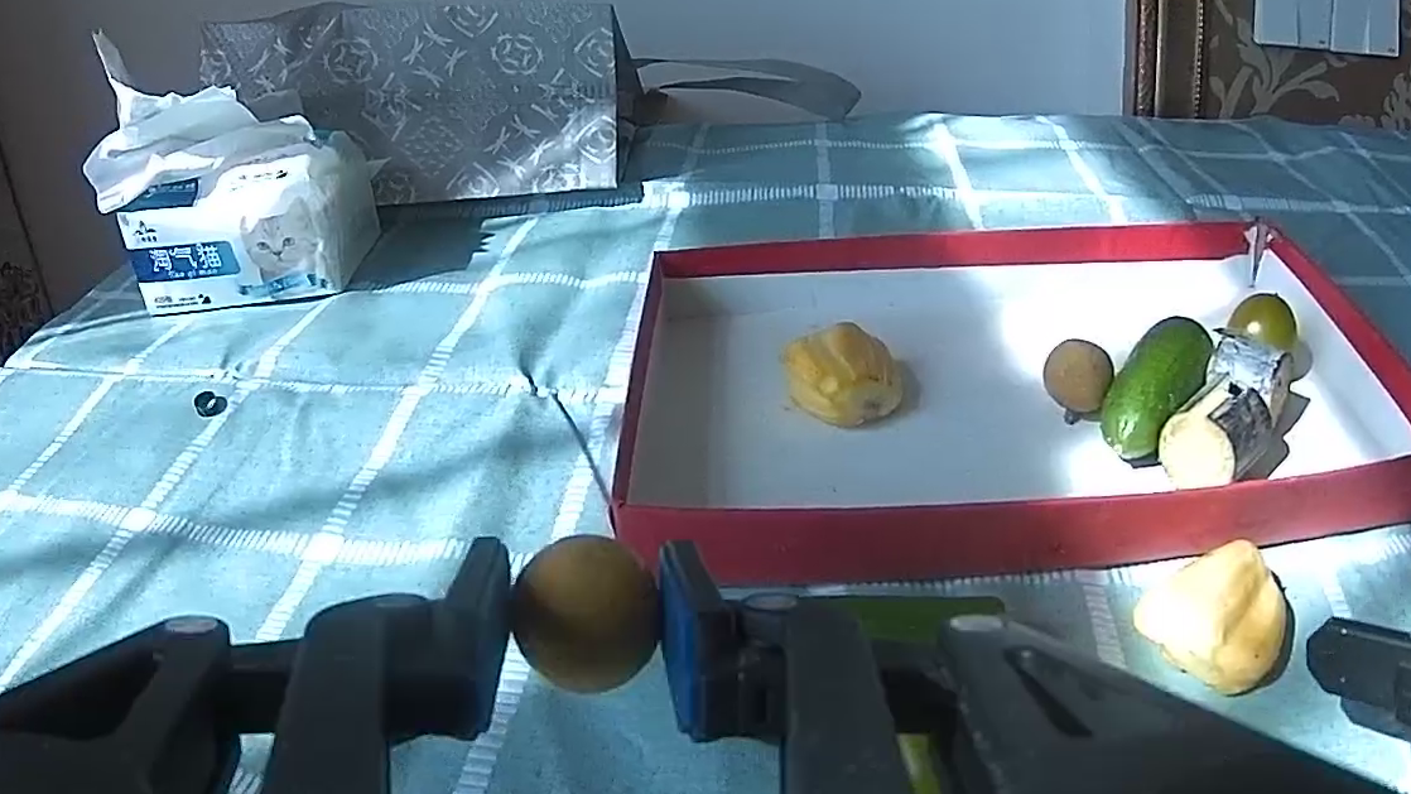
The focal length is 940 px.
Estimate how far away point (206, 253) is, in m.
0.495
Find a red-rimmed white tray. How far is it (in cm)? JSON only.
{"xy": [767, 518], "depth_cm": 26.5}
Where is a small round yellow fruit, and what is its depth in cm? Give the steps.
Location: (586, 602)
Opposite edges: (584, 535), (584, 692)
Size in pixels = 692 - 535 = 157 px
True size ≈ 2.2 cm
Distance = focal length × true size / size in pixels = 940 × 2.2 / 157 = 13.2 cm
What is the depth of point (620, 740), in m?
0.238
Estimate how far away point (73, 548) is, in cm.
33.3
